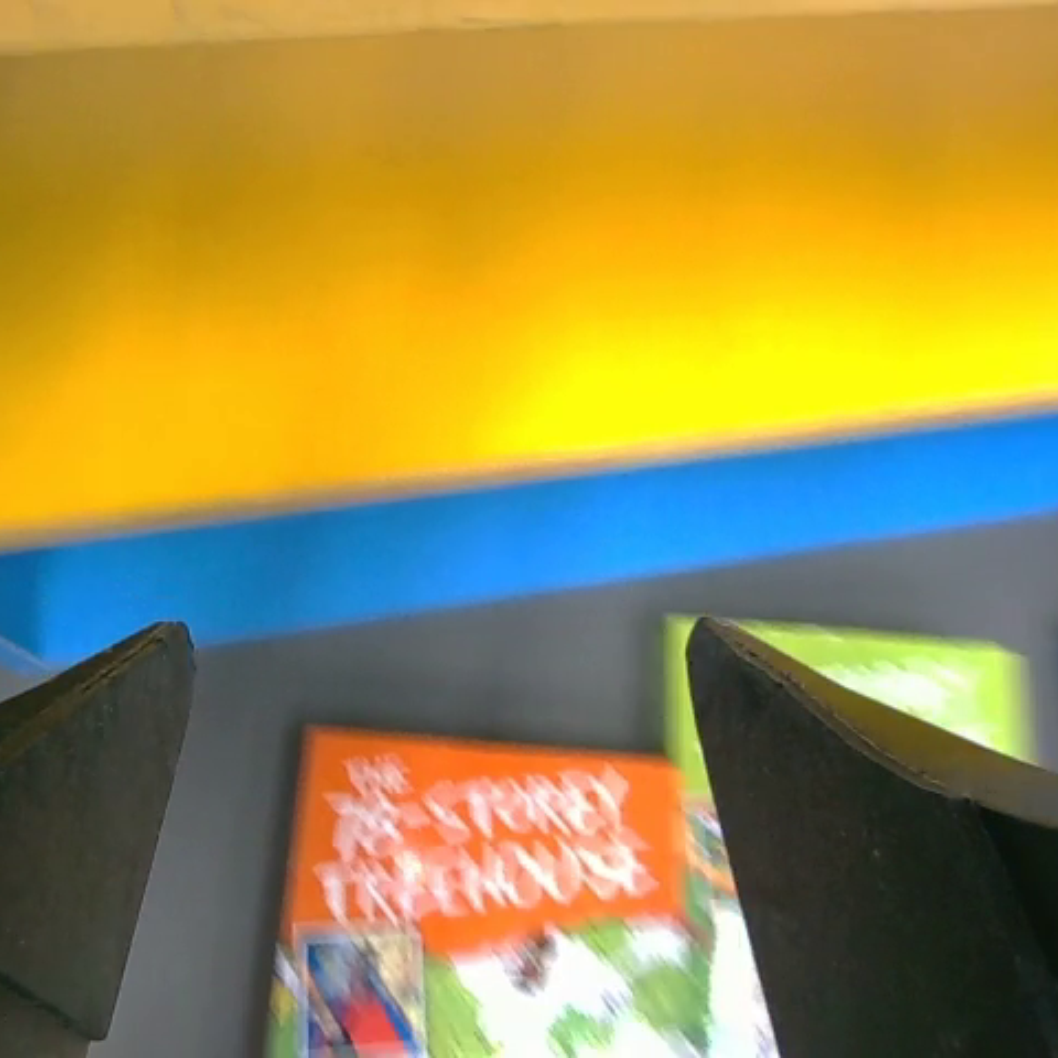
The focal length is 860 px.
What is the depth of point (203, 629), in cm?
32.0
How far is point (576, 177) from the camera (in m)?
0.238
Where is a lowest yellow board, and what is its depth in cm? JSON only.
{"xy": [232, 276], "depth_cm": 21.6}
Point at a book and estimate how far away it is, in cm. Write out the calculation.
Position in the image: (488, 893)
Opposite edges: (287, 892), (696, 903)
Apparent span = sqrt((696 - 287)**2 + (903 - 892)**2) = 409 px
Physical span ~ 13.8 cm
Depth = focal length * physical span / apparent span = 860 * 13.8 / 409 = 29.0 cm
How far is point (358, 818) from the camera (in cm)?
29.1
